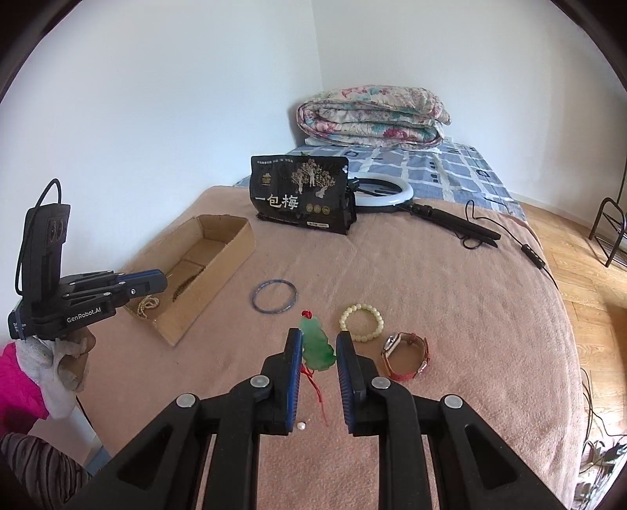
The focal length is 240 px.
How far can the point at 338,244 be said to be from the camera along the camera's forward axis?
449 mm

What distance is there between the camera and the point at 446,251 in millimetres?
403

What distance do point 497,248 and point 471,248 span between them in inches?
2.77

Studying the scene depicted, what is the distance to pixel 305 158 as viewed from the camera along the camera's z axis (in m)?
0.43

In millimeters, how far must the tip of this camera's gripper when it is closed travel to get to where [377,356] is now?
173

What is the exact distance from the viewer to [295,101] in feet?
3.49

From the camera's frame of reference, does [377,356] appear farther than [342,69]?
No

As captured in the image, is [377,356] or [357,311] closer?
[377,356]

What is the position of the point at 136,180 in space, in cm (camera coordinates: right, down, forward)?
(-47.9, -24.8, 48.5)

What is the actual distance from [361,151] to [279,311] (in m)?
0.94

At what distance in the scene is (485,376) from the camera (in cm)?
22.1

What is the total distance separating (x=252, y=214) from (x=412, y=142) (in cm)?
86.4

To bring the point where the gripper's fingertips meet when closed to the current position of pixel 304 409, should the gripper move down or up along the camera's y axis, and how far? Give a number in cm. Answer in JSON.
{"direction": "down", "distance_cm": 11.2}

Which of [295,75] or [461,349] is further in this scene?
[295,75]

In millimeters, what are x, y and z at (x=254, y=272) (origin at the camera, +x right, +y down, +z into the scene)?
(-105, 0, 412)

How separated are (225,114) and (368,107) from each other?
0.64 m

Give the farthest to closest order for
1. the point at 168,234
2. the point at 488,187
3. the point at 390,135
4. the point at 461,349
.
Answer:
1. the point at 390,135
2. the point at 488,187
3. the point at 168,234
4. the point at 461,349

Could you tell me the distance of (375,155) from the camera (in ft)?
3.06

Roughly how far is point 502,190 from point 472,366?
74.5 cm

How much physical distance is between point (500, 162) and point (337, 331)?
166.2 centimetres

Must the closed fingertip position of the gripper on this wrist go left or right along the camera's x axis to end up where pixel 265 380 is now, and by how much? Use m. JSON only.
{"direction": "left", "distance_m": 0.018}

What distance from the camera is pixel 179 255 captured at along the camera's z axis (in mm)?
463

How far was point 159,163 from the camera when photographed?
0.54m

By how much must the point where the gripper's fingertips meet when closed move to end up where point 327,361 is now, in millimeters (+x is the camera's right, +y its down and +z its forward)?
(5, 7, -16)

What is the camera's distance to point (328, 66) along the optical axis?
45.34 inches

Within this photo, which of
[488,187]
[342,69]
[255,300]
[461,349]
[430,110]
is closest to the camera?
[461,349]

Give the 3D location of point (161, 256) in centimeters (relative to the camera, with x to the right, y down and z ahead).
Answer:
(-31.4, -3.3, 42.2)
